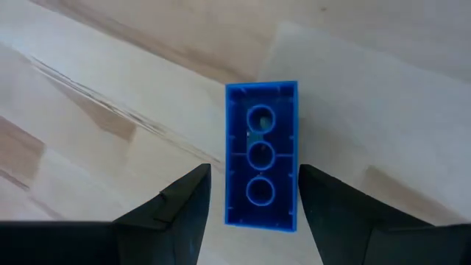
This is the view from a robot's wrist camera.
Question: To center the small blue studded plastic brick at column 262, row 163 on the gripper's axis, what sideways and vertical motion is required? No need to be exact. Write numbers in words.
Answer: right zero centimetres / up one centimetre

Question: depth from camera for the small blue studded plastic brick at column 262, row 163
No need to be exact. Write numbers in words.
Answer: ten centimetres

